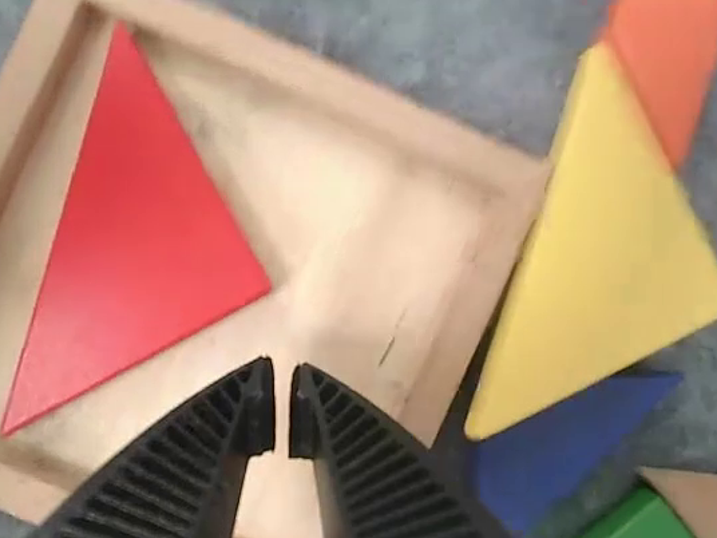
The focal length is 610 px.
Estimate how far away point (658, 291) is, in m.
0.139
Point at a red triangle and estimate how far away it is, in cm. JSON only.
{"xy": [137, 249], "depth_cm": 14.4}
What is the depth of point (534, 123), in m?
0.151
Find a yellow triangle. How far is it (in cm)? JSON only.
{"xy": [617, 264], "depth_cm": 13.9}
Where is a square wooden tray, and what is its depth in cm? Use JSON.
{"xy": [479, 271], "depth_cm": 14.1}
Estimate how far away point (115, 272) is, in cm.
14.4
